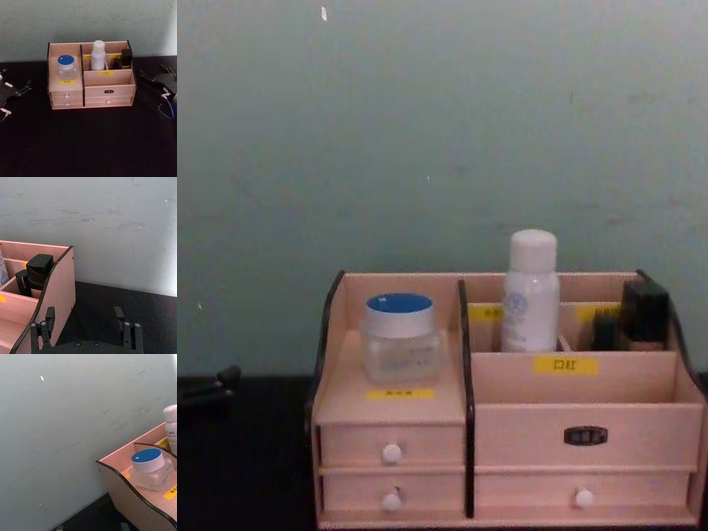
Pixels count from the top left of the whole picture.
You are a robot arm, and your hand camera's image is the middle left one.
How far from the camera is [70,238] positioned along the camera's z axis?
0.361 metres

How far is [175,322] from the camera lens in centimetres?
29.2

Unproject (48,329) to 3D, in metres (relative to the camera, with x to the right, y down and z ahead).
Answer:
(-0.036, 0.059, 0.130)

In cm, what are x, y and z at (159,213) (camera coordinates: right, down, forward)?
(13.7, -10.1, 29.3)

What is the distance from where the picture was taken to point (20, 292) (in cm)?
22.5

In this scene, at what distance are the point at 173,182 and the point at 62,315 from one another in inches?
12.10

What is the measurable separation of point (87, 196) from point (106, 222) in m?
0.069

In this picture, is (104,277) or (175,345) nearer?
(175,345)

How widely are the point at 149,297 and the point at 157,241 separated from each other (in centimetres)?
12.9

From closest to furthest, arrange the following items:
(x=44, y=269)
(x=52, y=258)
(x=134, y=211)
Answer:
(x=44, y=269) < (x=52, y=258) < (x=134, y=211)

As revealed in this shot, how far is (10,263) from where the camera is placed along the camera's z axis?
0.250 m

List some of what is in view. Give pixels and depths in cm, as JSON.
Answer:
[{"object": "box wall", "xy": [58, 287], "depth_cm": 22.4}]

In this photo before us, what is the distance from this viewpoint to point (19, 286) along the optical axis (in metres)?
0.219

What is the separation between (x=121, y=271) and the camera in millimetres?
372

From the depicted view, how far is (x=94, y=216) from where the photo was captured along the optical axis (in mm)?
324

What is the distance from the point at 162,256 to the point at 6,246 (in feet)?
1.123

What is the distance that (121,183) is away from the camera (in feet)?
0.925

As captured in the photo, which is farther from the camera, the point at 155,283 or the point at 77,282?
the point at 77,282
